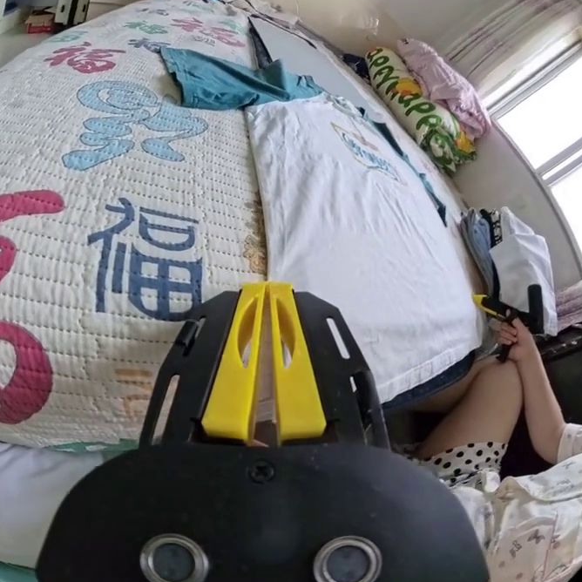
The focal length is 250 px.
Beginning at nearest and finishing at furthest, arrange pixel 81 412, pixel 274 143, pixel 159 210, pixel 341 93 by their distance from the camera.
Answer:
pixel 81 412
pixel 159 210
pixel 274 143
pixel 341 93

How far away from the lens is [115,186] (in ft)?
0.773

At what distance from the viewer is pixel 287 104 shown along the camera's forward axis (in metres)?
0.538

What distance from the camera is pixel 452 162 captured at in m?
2.152

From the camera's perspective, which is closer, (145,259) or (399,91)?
(145,259)

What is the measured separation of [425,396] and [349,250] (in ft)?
1.337

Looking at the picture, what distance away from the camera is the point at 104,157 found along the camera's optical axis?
23.6 cm

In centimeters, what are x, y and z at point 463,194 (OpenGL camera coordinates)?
(202.3, 106.8, -231.1)

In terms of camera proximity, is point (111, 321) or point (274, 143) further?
point (274, 143)

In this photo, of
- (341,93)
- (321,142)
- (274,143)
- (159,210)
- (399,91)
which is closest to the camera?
(159,210)

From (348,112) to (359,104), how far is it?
38.0 cm

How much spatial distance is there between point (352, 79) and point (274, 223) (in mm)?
2237

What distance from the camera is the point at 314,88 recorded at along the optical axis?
72.3 cm

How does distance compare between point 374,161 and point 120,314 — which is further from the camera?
point 374,161

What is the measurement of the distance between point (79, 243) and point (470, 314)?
1.046m

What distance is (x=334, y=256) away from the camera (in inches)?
15.73

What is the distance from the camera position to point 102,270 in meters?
0.197

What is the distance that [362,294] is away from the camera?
0.409 m

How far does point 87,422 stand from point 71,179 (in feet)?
0.949

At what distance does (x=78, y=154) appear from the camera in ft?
0.692

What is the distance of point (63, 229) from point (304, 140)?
0.514 metres

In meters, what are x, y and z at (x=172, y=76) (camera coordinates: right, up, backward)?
(-0.258, 0.492, -0.381)

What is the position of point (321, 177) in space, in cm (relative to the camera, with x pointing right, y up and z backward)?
(6.5, 23.3, -47.1)
